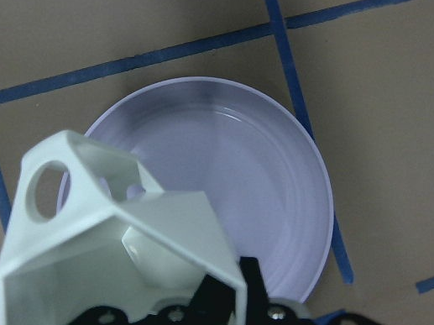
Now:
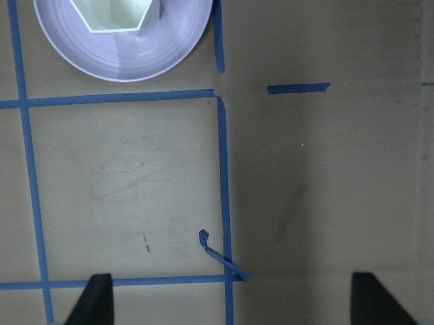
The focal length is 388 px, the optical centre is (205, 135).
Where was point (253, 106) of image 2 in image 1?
[404, 315]
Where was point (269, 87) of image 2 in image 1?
[418, 284]
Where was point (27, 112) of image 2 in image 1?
out of view
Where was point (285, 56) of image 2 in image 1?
[430, 237]
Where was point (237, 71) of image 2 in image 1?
[373, 274]
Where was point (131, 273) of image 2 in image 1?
out of view
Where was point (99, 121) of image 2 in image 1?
out of view
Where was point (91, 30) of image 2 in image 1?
out of view
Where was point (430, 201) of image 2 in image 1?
out of view
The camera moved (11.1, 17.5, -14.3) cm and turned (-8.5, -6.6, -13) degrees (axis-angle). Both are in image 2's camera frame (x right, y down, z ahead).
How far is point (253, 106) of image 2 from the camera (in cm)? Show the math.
Match in image 1: (404, 315)
Lens distortion: small
Corrected for the turn = (404, 315) rotated by (8.5, 6.6, 13) degrees = (408, 302)
Shift in y = 302 − 106 = 196 px
Pixels from centre = 302 − 135 = 167 px
Depth = (focal length × move down − pixels from centre × move ahead) ÷ shift = (388 × 17.5 − 167 × (-14.3)) ÷ 196 = (6790 − (-2388.1)) ÷ 196 = 9178.1 ÷ 196 = 46.8 cm
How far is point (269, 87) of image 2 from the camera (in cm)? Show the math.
Match in image 1: (418, 284)
Lens distortion: small
Corrected for the turn = (418, 284) rotated by (8.5, 6.6, 13) degrees = (432, 278)
Shift in y = 278 − 87 = 191 px
Pixels from centre = 278 − 135 = 143 px
Depth = (focal length × move down − pixels from centre × move ahead) ÷ shift = (388 × 17.5 − 143 × (-14.3)) ÷ 191 = (6790 − (-2044.9)) ÷ 191 = 8834.9 ÷ 191 = 46.3 cm
